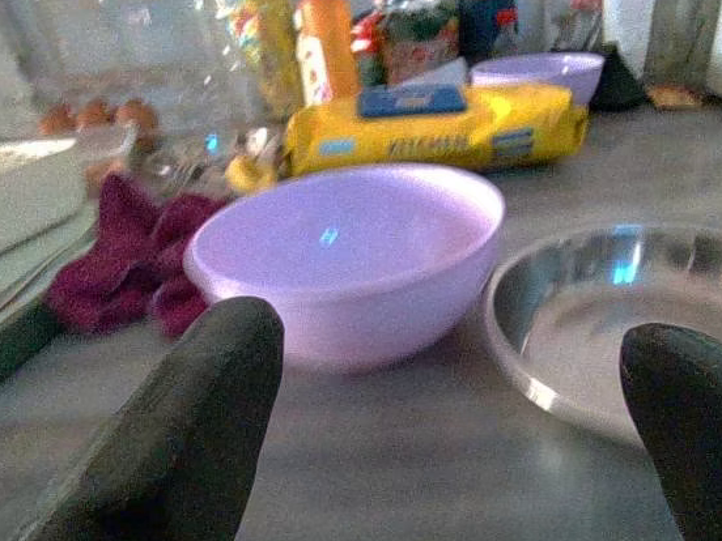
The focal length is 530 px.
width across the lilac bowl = 11.8 centimeters
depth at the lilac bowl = 28.4 centimeters
